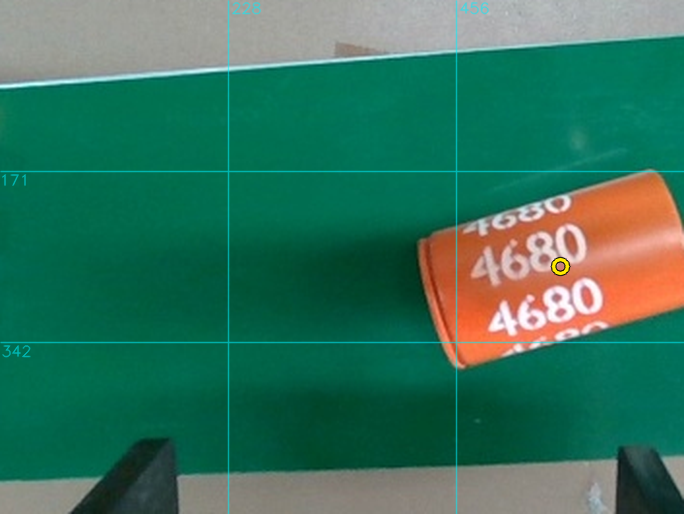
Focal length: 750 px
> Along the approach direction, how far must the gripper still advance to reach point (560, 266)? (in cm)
5.4 centimeters from the fingertips.
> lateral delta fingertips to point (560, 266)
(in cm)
4.2 centimeters right, approximately.
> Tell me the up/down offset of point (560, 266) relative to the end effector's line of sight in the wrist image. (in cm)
3.2 centimeters up relative to the gripper axis.
